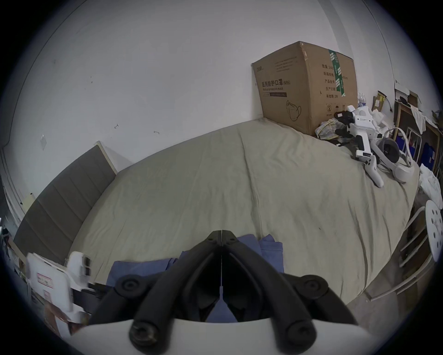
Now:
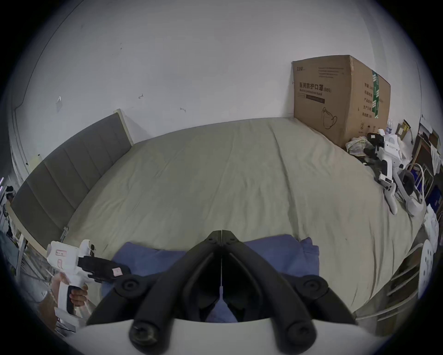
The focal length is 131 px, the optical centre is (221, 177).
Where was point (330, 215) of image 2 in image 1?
[298, 207]
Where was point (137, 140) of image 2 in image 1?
[120, 169]
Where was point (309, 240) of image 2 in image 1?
[269, 237]
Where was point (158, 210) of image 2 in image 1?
[139, 229]
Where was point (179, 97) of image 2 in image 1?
[150, 121]
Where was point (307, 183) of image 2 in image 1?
[271, 180]
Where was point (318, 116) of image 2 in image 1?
[284, 110]
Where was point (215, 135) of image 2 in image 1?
[187, 152]
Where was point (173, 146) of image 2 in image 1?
[151, 169]
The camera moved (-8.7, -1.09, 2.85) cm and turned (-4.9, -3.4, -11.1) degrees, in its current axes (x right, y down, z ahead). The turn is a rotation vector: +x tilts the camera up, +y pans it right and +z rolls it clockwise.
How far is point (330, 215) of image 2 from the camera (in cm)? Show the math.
In image 1: (298, 207)
Lens distortion: too large to triangulate
Depth ≈ 24.7 cm
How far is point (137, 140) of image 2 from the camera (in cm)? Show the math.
In image 1: (120, 169)
Lens distortion: too large to triangulate
Depth ≈ 106.3 cm
